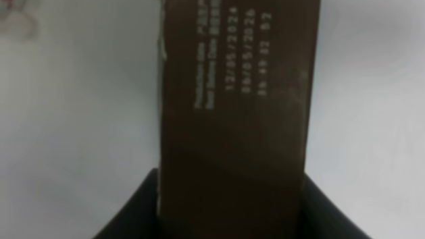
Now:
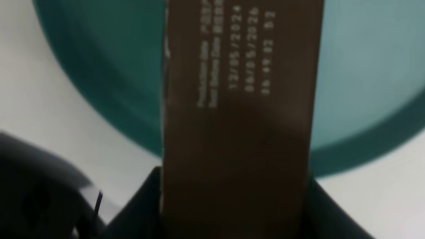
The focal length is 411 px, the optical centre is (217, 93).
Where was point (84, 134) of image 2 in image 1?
out of view
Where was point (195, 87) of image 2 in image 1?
moved
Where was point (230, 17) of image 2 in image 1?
moved
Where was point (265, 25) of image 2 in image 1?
moved
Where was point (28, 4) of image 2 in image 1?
out of view
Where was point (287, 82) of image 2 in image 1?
moved
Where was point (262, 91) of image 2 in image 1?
moved
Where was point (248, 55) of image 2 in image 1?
moved
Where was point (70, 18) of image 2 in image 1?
out of view
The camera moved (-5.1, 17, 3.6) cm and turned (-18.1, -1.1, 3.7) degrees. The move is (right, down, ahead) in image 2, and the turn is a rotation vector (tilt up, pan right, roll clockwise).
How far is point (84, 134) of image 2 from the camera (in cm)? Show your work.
Match in image 1: out of view, so can't triangulate
Depth by eye ≈ 26.7 cm
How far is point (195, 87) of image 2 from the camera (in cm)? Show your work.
Match in image 1: it moved, so can't triangulate
Depth by eye ≈ 8.7 cm
